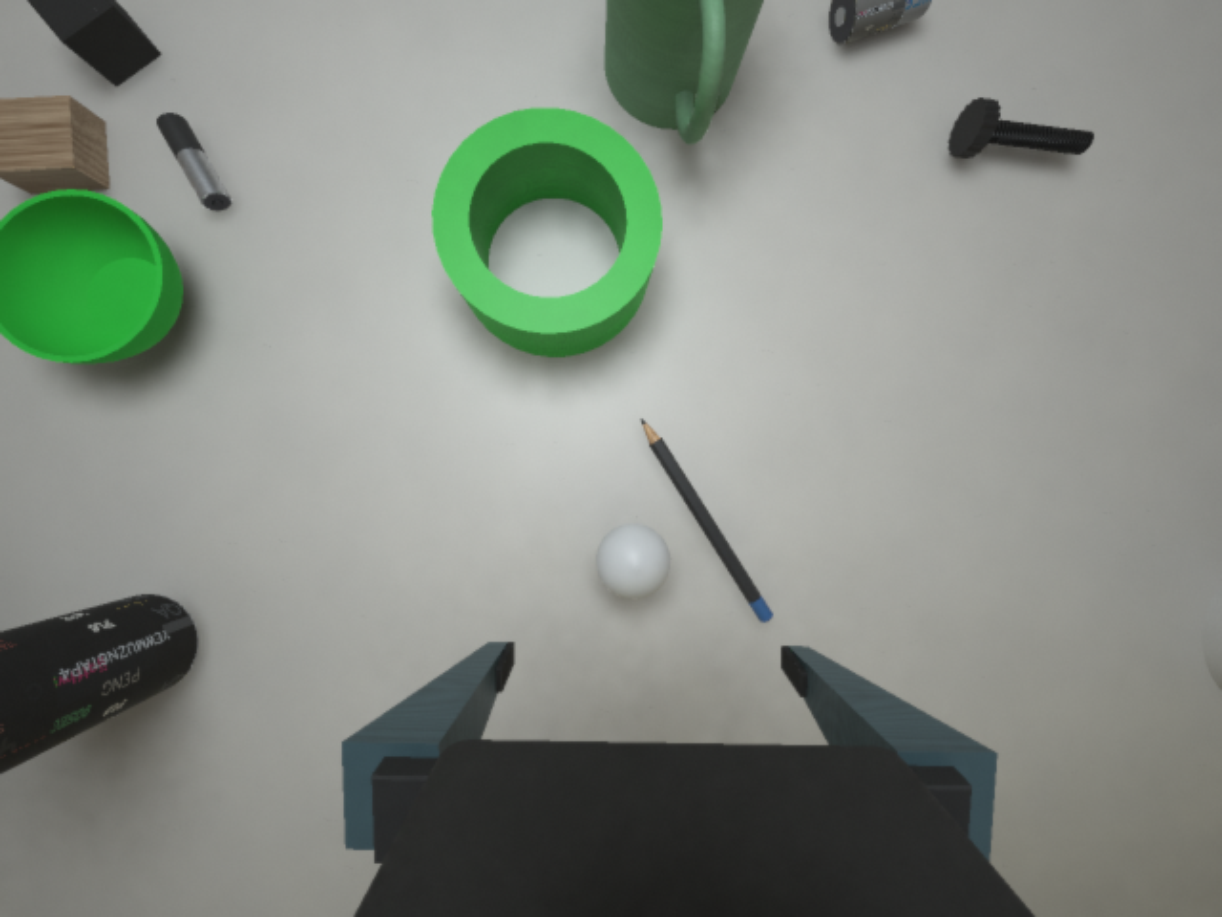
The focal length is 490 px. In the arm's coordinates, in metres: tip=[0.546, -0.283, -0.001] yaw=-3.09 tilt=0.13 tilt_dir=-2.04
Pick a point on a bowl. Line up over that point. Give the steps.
Bowl: at (84, 279)
Spot straight below the gripper: (625, 589)
Error right in the picture ≈ -0.293 m
Error up in the picture ≈ 0.161 m
Picture right, in the arm's axes = (cos(yaw), sin(yaw)) = (cos(-3.09), sin(-3.09)) = (-0.999, -0.052)
Picture up, in the arm's axes = (-sin(yaw), cos(yaw)) = (0.052, -0.999)
Move = error right * picture right + error up * picture up = -0.293 * (-0.999, -0.052) + 0.161 * (0.052, -0.999) = (0.301, -0.146) m
Goal = tip + move = (0.546, -0.283) + (0.301, -0.146) = (0.847, -0.429) m
Length of the move = sqrt(0.301^2 + (-0.146)^2) = 0.335 m
Lined up before the move (within 0.02 m)? 0.335 >= 0.02, so no
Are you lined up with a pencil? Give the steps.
Pencil: at (707, 524)
Spot straight below the gripper: (625, 589)
Error right in the picture ≈ 0.048 m
Error up in the picture ≈ 0.030 m
Picture right, in the arm's axes = (cos(yaw), sin(yaw)) = (cos(-3.09), sin(-3.09)) = (-0.999, -0.052)
Picture up, in the arm's axes = (-sin(yaw), cos(yaw)) = (0.052, -0.999)
Move = error right * picture right + error up * picture up = 0.048 * (-0.999, -0.052) + 0.030 * (0.052, -0.999) = (-0.046, -0.032) m
Goal = tip + move = (0.546, -0.283) + (-0.046, -0.032) = (0.500, -0.315) m
Length of the move = sqrt((-0.046)^2 + (-0.032)^2) = 0.056 m
Lined up (within 0.02 m)? 0.056 >= 0.02, so no
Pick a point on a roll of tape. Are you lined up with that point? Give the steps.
Roll of tape: at (535, 172)
Spot straight below the gripper: (625, 589)
Error right in the picture ≈ -0.049 m
Error up in the picture ≈ 0.217 m
Picture right, in the arm's axes = (cos(yaw), sin(yaw)) = (cos(-3.09), sin(-3.09)) = (-0.999, -0.052)
Picture up, in the arm's axes = (-sin(yaw), cos(yaw)) = (0.052, -0.999)
Move = error right * picture right + error up * picture up = -0.049 * (-0.999, -0.052) + 0.217 * (0.052, -0.999) = (0.060, -0.214) m
Goal = tip + move = (0.546, -0.283) + (0.060, -0.214) = (0.606, -0.497) m
Length of the move = sqrt(0.060^2 + (-0.214)^2) = 0.222 m
Lined up (within 0.02 m)? 0.222 >= 0.02, so no
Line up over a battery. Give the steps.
Battery: at (193, 161)
Spot straight below the gripper: (625, 589)
Error right in the picture ≈ -0.232 m
Error up in the picture ≈ 0.224 m
Picture right, in the arm's axes = (cos(yaw), sin(yaw)) = (cos(-3.09), sin(-3.09)) = (-0.999, -0.052)
Picture up, in the arm's axes = (-sin(yaw), cos(yaw)) = (0.052, -0.999)
Move = error right * picture right + error up * picture up = -0.232 * (-0.999, -0.052) + 0.224 * (0.052, -0.999) = (0.243, -0.212) m
Goal = tip + move = (0.546, -0.283) + (0.243, -0.212) = (0.789, -0.495) m
Length of the move = sqrt(0.243^2 + (-0.212)^2) = 0.322 m
Lined up before the move (within 0.02 m)? 0.322 >= 0.02, so no
